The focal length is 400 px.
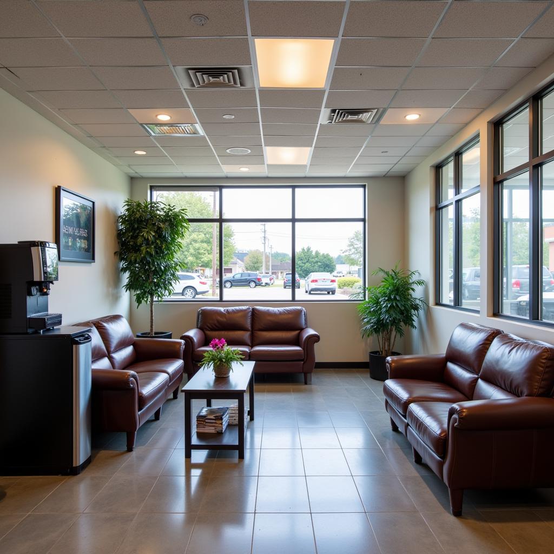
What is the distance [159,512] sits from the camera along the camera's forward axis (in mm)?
2455

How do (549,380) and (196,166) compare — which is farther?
(196,166)

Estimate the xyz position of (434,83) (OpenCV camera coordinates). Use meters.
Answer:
(1.29, -1.60, 3.30)

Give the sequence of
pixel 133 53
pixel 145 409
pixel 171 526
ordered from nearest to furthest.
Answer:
pixel 171 526
pixel 133 53
pixel 145 409

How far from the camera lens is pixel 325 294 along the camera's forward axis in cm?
666

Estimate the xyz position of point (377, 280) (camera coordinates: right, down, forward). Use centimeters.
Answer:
(162, 6, 649)

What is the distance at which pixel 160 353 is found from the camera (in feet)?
15.8

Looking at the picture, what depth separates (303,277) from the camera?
6.71 metres

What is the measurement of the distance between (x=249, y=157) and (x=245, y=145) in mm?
465

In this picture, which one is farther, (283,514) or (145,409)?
(145,409)

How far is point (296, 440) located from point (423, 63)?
10.6 feet

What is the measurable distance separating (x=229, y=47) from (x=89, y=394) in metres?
2.78

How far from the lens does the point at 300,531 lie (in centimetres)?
226

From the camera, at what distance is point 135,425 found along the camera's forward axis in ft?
11.0

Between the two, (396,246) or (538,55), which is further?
(396,246)

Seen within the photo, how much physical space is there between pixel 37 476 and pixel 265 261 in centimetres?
442

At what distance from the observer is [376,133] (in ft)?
14.6

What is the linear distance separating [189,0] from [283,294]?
4.78 meters

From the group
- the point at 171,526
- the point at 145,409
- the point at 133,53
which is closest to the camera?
the point at 171,526

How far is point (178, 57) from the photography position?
2.88m

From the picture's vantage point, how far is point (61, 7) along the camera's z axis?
92.4 inches

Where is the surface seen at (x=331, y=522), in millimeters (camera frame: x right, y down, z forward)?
(321, 1435, 2344)

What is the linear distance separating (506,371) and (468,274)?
1.86 m
